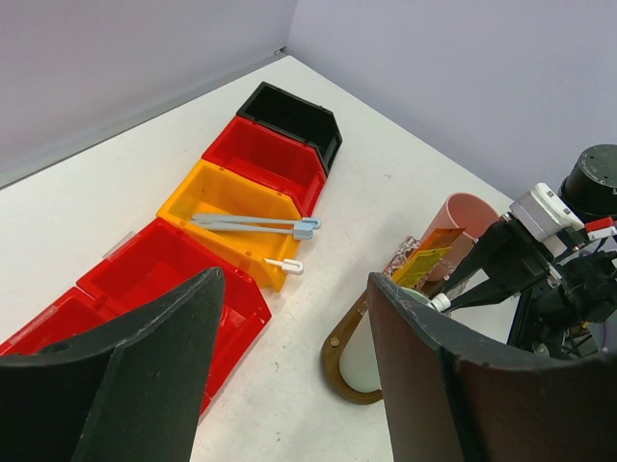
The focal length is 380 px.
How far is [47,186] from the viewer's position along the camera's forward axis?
1.731ft

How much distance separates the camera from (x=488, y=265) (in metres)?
0.395

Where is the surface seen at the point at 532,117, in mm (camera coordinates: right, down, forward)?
(455, -237, 755)

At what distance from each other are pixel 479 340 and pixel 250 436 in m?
0.404

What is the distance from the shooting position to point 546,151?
776 mm

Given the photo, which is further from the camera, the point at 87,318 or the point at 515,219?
the point at 87,318

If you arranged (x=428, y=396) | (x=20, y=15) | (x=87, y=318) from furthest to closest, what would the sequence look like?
(x=20, y=15) → (x=87, y=318) → (x=428, y=396)

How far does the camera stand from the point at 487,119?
0.804 meters

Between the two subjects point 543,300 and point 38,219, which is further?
point 543,300

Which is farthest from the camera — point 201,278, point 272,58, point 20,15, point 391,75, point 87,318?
point 272,58

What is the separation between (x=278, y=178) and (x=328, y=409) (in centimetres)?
38.0

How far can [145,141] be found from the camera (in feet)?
2.062

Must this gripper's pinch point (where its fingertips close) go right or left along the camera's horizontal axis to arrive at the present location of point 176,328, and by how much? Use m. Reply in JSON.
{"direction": "left", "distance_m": 0.029}

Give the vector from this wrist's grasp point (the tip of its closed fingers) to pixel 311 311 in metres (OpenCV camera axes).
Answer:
(0.013, 0.089, 0.381)

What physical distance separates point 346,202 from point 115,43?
17.30 inches

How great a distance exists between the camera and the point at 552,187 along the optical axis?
0.806 metres

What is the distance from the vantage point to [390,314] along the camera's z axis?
10.7cm

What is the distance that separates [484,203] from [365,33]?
0.525 m

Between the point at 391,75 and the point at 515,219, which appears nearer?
the point at 515,219

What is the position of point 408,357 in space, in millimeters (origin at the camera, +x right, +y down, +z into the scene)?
(24, 29, 88)

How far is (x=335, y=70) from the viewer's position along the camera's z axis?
0.931m

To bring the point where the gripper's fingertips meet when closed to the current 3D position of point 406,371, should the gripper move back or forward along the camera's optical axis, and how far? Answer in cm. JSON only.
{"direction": "back", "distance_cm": 5.9}

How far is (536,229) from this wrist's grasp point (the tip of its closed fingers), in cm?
28.1

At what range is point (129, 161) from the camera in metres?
0.595

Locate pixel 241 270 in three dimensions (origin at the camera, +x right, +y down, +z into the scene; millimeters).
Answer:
(-76, 42, 446)

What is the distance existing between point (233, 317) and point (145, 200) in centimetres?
22.6

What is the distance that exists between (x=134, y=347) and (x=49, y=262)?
1.584ft
